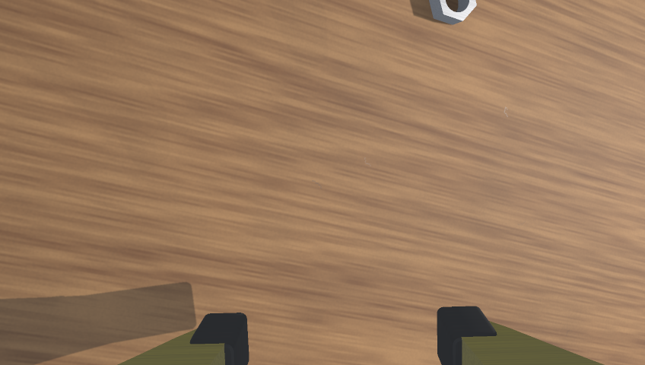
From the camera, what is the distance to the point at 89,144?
6.44 inches

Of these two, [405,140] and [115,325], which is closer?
[115,325]

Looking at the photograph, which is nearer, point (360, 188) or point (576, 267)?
point (360, 188)

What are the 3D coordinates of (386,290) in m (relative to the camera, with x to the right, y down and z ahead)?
(0.021, 0.036, 0.195)

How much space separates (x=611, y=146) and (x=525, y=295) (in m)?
0.07

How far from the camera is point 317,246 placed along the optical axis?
18.6 centimetres

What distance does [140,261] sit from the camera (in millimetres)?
170

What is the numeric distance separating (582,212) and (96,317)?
17.1cm

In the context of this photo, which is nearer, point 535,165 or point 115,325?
point 115,325

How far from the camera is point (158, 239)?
6.73 inches

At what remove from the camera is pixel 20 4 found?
0.16 meters

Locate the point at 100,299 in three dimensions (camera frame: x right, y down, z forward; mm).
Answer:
(-64, 34, 167)

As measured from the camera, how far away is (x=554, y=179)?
0.698ft

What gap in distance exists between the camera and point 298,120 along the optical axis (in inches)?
7.16

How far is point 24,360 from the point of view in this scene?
16.2 centimetres

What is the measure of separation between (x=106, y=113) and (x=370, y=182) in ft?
0.27

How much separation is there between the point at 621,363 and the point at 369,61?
0.15m
